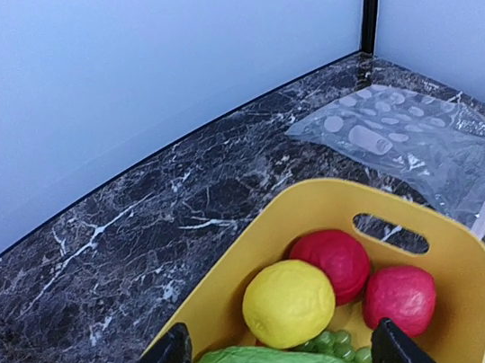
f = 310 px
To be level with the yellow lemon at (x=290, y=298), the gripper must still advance 4.0 in.
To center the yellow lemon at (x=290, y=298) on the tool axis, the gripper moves 0.3 in to the right and 3.6 in down.
